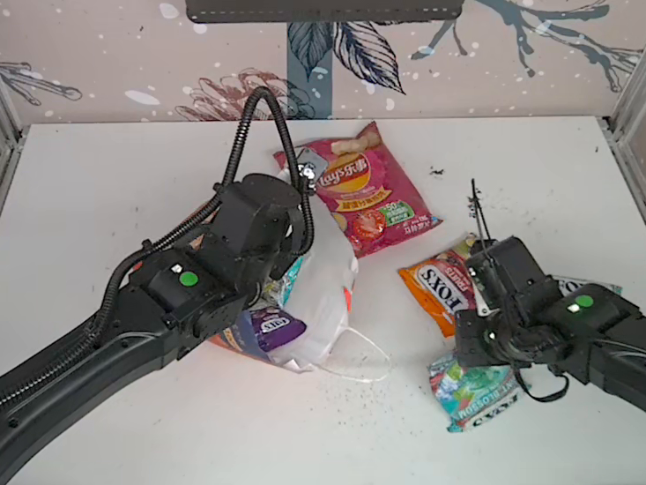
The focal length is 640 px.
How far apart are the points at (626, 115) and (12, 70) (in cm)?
115.5
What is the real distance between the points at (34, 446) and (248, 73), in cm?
84.3
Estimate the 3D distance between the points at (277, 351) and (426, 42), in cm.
62.2
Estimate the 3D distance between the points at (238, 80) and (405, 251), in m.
0.447
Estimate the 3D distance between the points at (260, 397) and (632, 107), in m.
0.884
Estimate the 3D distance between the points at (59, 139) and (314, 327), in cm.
66.5
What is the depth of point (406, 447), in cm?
85.6
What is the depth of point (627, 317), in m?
0.570
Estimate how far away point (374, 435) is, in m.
0.870
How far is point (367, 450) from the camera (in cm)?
85.9
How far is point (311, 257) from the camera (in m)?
0.933
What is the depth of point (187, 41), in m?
1.145
